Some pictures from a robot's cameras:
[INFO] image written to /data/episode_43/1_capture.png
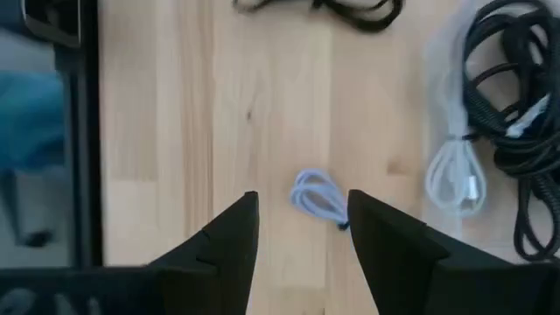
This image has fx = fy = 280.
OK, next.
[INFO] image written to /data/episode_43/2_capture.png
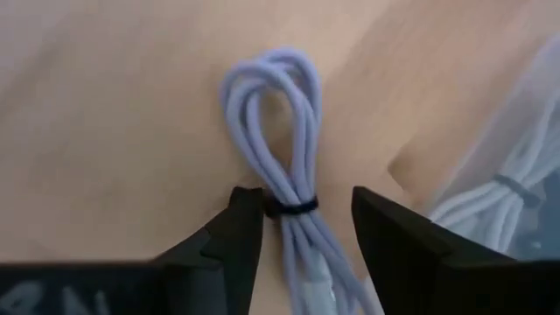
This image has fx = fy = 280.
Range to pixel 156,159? 3.7 inches.
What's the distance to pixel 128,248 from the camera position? 3.8 inches.
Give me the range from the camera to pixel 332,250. 4.2 inches.
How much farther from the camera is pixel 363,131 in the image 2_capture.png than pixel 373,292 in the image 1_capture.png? 1.1 inches.
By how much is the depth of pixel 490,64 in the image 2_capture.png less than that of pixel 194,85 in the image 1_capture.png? 3.7 inches.
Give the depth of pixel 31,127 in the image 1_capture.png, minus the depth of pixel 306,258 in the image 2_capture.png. 4.7 inches.
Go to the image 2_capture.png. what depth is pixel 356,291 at 4.3 inches.
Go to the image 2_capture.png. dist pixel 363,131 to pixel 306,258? 2.1 inches.
